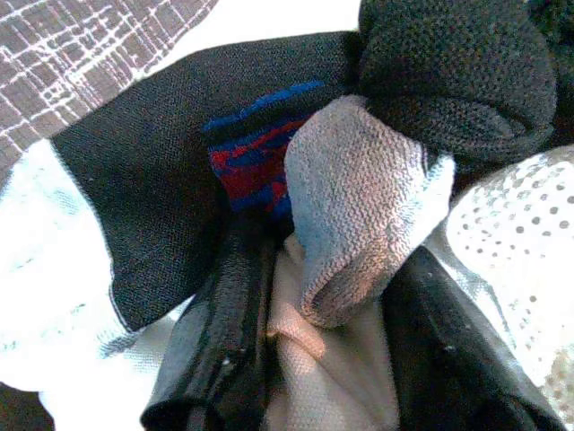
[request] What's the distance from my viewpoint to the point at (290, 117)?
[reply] It's about 8 cm away.
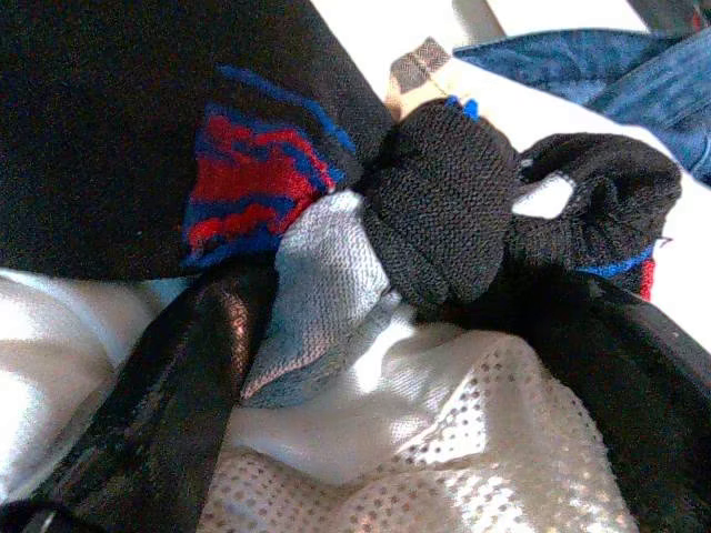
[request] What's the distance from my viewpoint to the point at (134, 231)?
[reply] It's about 8 cm away.
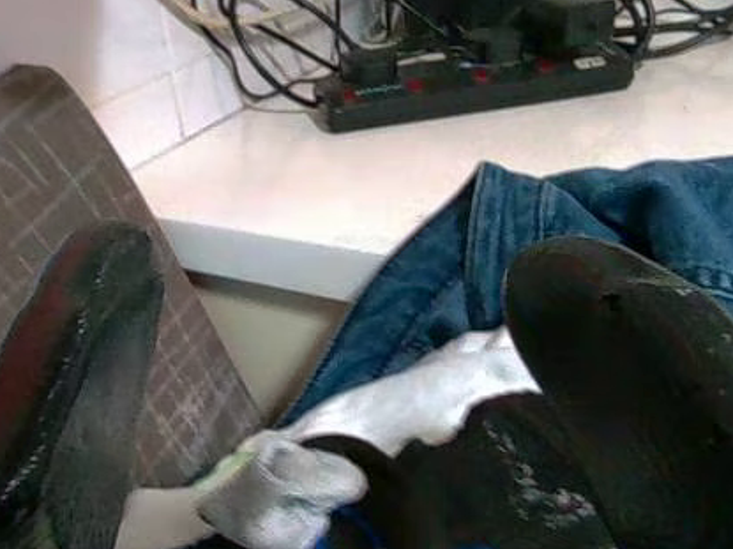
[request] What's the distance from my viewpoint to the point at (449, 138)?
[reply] It's about 49 cm away.
